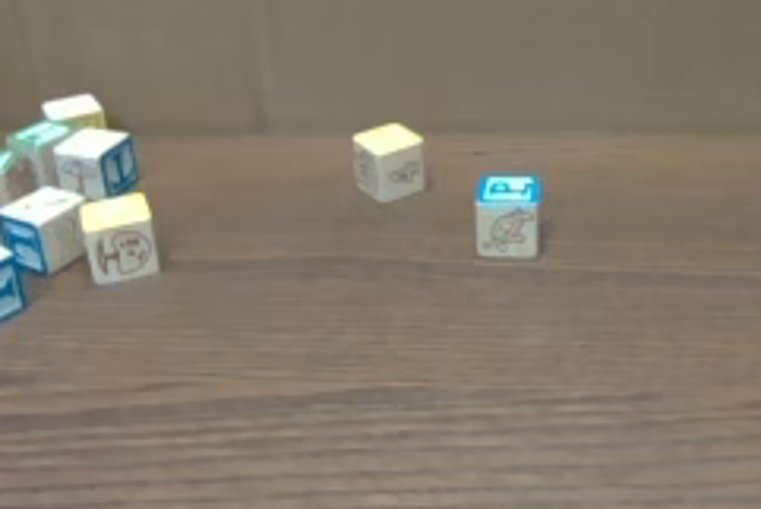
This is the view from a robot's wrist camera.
Could a parallel gripper set to 5.8 centimeters close around the blue-marked cube located at column 39, row 219? Return JSON.
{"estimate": true}
Camera-to-blue-marked cube located at column 39, row 219 range in cm? Return JSON.
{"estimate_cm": 48.1}
